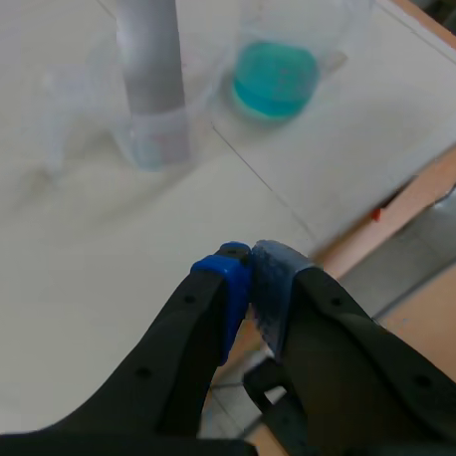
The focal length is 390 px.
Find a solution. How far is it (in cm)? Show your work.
Position in the image: (273, 80)
Opposite edges: (234, 73), (313, 90)
Apparent size = √((313 - 234)² + (90 - 73)²) = 81 px
True size ≈ 7.1 cm
Distance from the camera = focal length · true size / apparent size = 390 · 7.1 / 81 = 34.2 cm
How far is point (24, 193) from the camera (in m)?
0.30
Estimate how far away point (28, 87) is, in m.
0.35
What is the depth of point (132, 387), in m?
0.07
